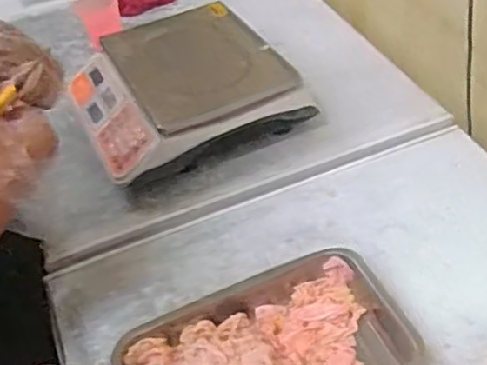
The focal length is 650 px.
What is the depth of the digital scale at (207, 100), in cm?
109.2
